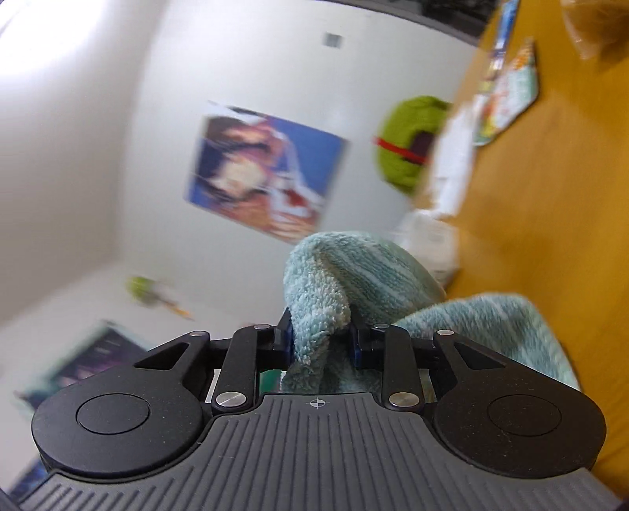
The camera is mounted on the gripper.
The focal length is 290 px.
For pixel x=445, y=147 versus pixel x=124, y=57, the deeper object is pixel x=124, y=57.
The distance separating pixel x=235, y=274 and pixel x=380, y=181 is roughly 4 feet.
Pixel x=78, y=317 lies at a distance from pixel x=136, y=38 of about 6 feet.
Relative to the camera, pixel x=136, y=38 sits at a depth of 4 feet.
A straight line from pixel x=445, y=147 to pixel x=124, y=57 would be 7 feet long.
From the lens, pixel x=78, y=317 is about 5 feet away.
